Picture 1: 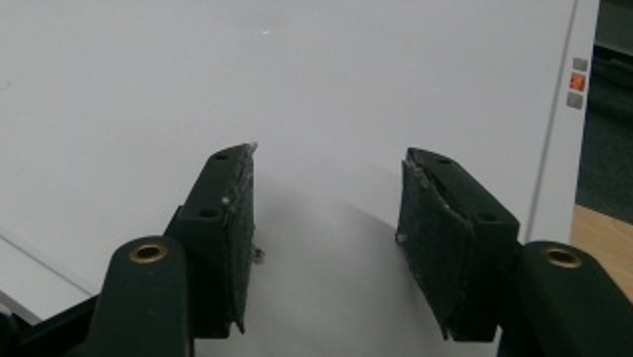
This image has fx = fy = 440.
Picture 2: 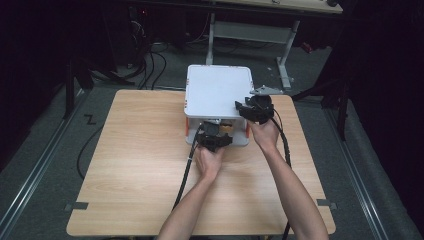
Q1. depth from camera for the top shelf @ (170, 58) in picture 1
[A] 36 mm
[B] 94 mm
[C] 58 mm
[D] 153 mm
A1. [D]

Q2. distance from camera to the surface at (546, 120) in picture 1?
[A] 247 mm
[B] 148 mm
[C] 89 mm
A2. [B]

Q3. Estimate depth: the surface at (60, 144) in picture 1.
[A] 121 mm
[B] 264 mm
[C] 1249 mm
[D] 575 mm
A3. [A]

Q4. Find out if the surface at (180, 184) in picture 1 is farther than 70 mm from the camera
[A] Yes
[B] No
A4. [A]

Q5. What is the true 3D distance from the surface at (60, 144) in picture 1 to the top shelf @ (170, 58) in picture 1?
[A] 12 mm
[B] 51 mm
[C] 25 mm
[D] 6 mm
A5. [B]

